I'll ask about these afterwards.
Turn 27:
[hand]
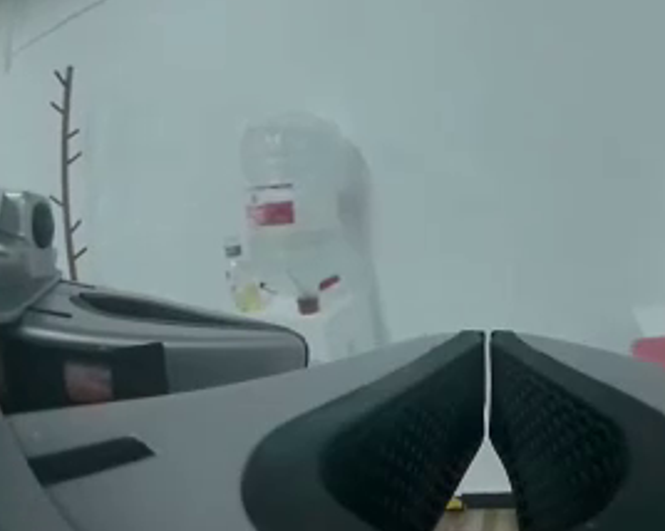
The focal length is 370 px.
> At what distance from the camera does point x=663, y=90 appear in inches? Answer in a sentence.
It's roughly 25.5 inches from the lens.
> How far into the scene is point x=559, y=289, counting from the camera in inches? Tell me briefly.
36.4 inches from the camera.
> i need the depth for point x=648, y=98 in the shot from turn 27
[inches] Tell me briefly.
About 26.6 inches.
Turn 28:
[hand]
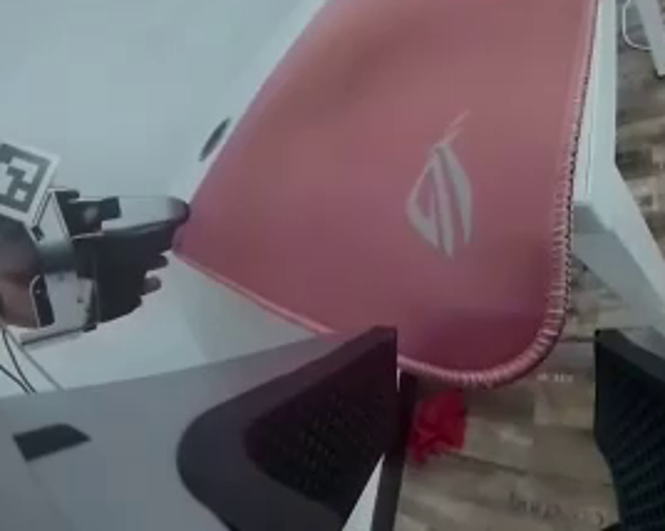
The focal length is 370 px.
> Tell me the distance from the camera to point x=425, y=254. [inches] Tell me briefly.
Roughly 5.2 inches.
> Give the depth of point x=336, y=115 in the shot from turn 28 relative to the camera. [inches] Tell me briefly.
Roughly 9.3 inches.
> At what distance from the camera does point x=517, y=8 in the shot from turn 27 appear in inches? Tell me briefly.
Close to 31.0 inches.
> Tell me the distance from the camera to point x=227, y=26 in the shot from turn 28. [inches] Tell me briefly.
About 28.4 inches from the camera.
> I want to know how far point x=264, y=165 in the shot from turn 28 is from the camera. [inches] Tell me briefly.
Depth: 11.8 inches.
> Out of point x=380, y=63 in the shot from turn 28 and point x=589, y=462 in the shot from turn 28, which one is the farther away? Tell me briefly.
Point x=589, y=462 in the shot from turn 28, I'd say.
